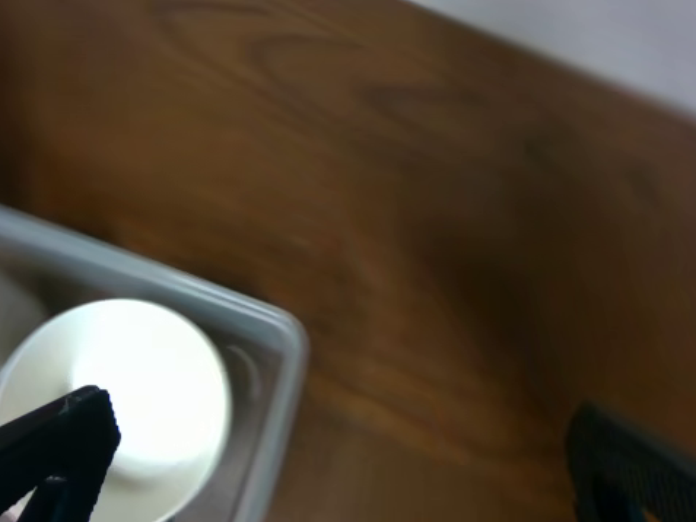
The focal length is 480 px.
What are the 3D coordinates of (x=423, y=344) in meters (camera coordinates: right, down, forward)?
(0.054, 0.060, 0.339)

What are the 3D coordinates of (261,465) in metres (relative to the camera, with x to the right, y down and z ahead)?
(-0.056, 0.132, 0.303)

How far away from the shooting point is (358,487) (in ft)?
1.010

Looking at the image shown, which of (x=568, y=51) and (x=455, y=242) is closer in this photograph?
(x=455, y=242)

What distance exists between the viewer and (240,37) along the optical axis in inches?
15.30

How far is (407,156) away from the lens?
37.7 centimetres

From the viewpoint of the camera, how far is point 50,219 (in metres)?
0.330

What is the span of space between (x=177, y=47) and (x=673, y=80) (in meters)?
0.411

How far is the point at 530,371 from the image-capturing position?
0.343 metres

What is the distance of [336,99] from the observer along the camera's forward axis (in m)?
0.383

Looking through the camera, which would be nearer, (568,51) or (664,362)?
(664,362)

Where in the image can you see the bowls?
(113,392)

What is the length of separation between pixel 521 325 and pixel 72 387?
29.7 cm

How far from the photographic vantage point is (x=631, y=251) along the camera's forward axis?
37.9 centimetres

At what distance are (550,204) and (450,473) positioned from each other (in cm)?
21.8

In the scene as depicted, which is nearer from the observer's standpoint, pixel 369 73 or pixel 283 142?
pixel 283 142

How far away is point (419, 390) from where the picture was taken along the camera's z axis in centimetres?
33.0

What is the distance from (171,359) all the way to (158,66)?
0.808 feet
